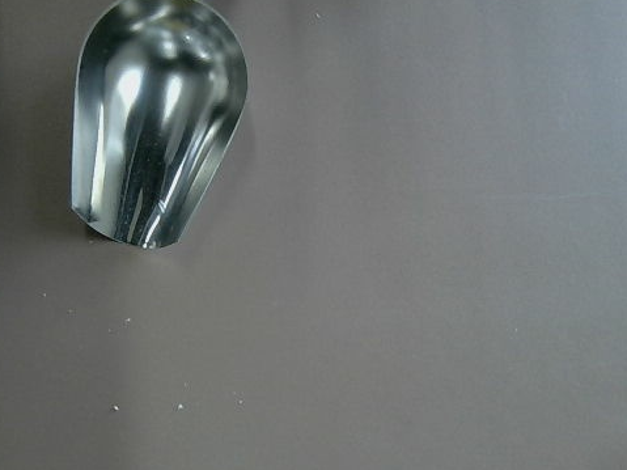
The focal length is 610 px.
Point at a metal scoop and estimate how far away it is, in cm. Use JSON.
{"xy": [160, 118], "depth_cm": 36.0}
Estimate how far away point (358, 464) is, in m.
0.388
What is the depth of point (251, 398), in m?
0.385
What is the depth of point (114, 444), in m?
0.380
